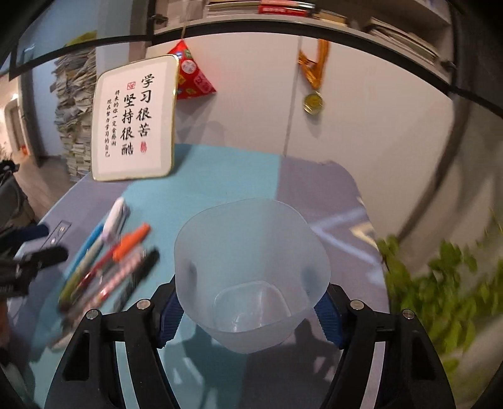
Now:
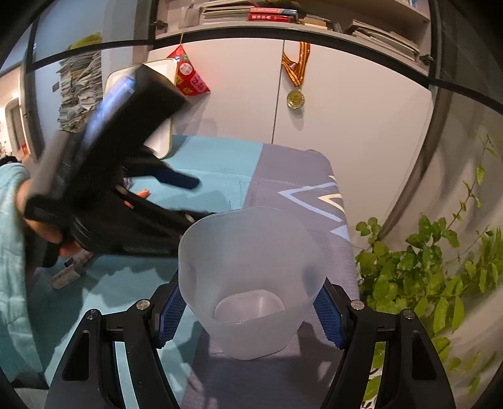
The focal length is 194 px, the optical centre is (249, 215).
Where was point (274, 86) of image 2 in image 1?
[288, 88]
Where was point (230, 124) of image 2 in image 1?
[239, 129]
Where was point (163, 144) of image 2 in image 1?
[163, 160]
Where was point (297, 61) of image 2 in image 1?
[315, 61]
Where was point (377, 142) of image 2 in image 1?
[397, 153]
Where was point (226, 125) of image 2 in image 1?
[234, 130]
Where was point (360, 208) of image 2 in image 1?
[374, 219]
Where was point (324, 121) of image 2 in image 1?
[343, 128]
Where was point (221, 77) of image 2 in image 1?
[229, 76]
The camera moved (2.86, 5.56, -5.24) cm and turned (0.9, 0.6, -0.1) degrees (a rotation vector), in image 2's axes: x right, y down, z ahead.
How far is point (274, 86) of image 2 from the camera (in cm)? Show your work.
Same point in image 1: (288, 88)
Lens distortion: too large to triangulate
Depth by eye ≈ 50.1 cm
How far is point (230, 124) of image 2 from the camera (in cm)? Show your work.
Same point in image 1: (239, 129)
Lens distortion: too large to triangulate
Depth by eye ≈ 62.1 cm
